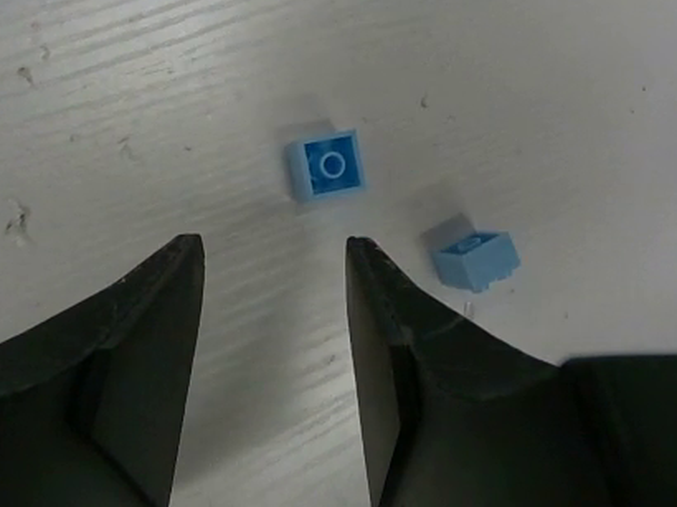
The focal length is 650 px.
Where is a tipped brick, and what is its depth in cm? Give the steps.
Pixel: (474, 255)
Endpoints: (439, 279), (512, 244)
Apparent span = sqrt((512 - 439)^2 + (279 - 244)^2) = 81 px
Physical span: about 2.2 cm
Depth = focal length * physical span / apparent span = 650 * 2.2 / 81 = 17.7 cm
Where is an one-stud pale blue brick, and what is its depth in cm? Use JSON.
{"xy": [329, 165], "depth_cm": 16.5}
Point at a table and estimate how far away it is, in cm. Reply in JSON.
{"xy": [73, 22], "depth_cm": 15.4}
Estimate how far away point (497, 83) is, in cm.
18.9
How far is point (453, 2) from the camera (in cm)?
18.6
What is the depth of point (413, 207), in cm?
17.9
